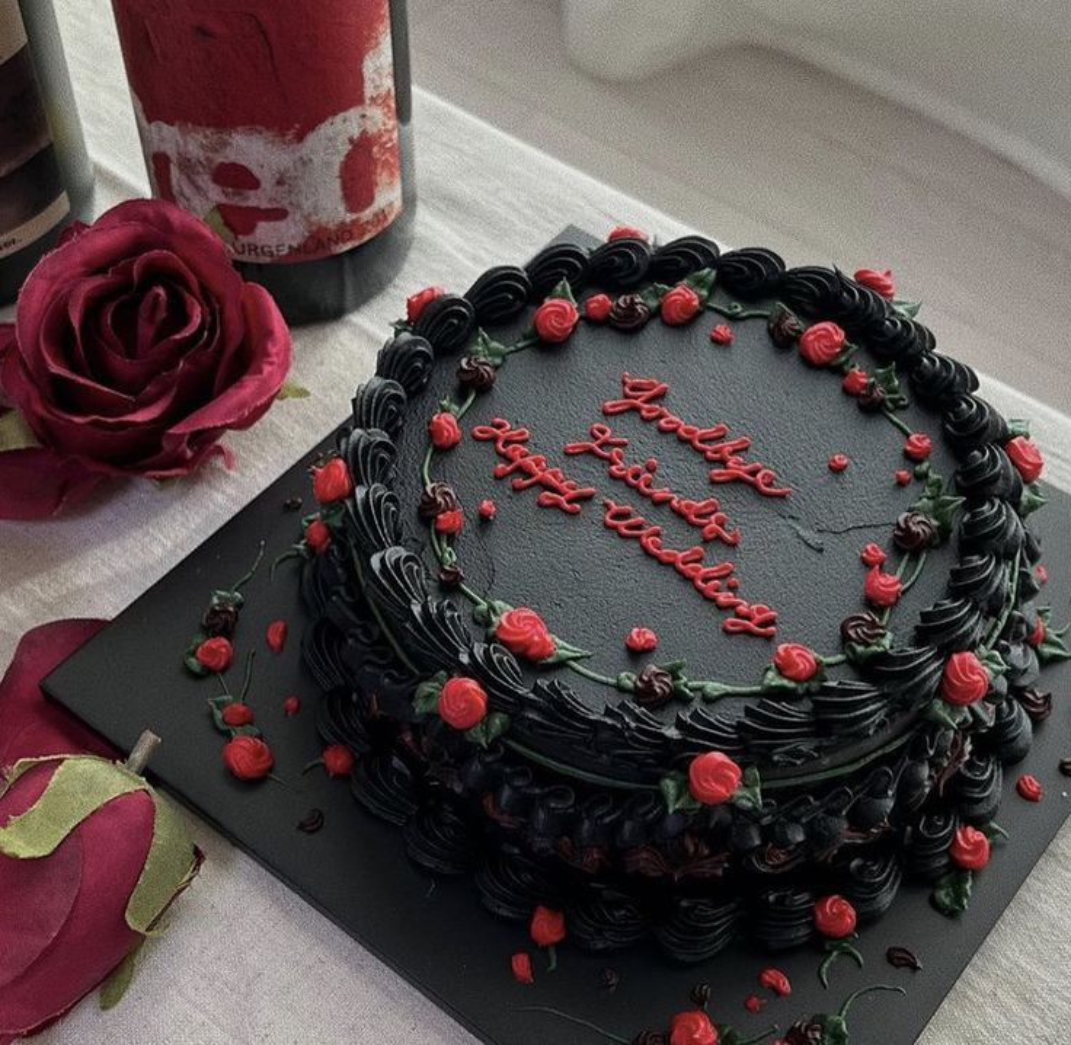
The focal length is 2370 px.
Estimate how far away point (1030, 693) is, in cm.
63.8
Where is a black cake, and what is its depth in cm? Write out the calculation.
Location: (681, 597)
Opposite edges: (338, 446), (1025, 748)
Apparent size = sqrt((1025 - 338)**2 + (748 - 446)**2) = 750 px
Actual size ~ 19.0 cm
Depth = focal length * actual size / apparent size = 2370 * 19.0 / 750 = 60.0 cm
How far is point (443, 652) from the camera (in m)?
0.57
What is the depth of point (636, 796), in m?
0.56
